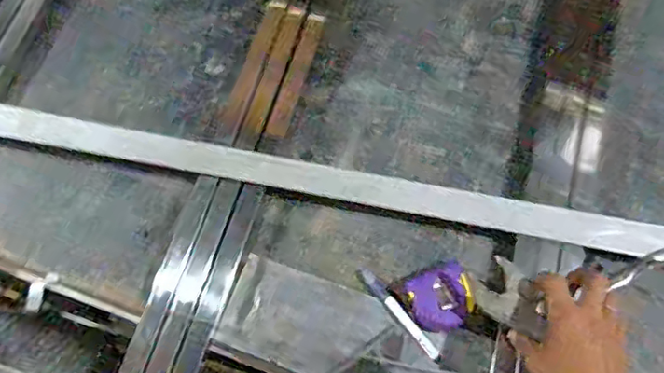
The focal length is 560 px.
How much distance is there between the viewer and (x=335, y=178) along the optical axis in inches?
28.17

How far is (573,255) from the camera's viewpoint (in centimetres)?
64.6

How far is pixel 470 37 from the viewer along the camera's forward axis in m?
0.808

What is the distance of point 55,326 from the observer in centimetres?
64.8

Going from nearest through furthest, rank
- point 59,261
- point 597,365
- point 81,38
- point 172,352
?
1. point 597,365
2. point 172,352
3. point 59,261
4. point 81,38

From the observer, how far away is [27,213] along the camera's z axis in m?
0.714

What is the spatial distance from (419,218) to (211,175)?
0.857 ft

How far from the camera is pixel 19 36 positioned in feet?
2.566

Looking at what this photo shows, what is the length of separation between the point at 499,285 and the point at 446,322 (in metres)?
0.073

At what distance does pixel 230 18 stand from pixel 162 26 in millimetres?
98

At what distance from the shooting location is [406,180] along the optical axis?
71.8 centimetres

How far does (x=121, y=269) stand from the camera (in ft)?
2.249

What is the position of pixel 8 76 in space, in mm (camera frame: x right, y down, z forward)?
(-439, -149, 766)

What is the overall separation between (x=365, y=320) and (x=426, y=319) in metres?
0.070

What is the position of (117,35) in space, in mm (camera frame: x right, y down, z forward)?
(-305, -214, 803)

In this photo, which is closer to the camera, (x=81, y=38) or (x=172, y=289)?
(x=172, y=289)

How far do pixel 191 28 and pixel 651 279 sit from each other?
68.5 cm

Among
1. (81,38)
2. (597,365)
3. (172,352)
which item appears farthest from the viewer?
(81,38)

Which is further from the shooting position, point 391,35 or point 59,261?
point 391,35

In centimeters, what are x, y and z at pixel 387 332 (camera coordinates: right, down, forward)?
(6.3, 16.6, 64.0)

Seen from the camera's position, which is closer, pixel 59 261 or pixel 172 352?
pixel 172 352

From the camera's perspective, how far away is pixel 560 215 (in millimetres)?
652

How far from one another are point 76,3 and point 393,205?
21.21 inches
